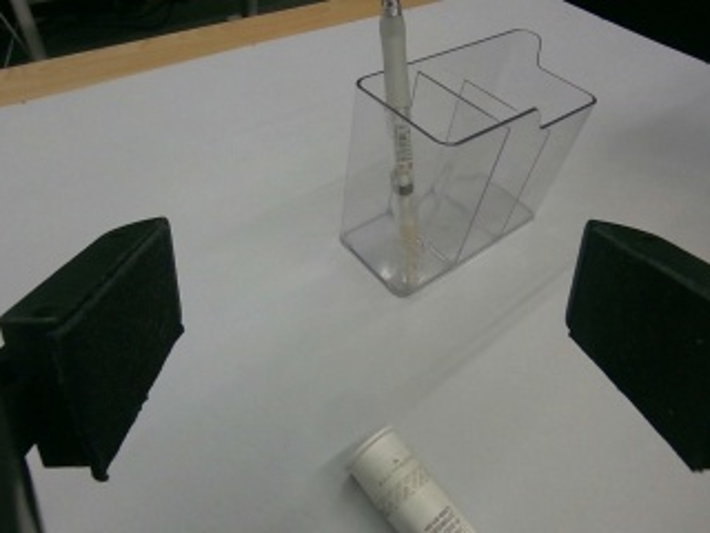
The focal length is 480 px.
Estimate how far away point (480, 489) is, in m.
0.205
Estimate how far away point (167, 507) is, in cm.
19.1
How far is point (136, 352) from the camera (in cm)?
8.2
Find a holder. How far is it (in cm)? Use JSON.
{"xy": [475, 161], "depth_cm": 21.4}
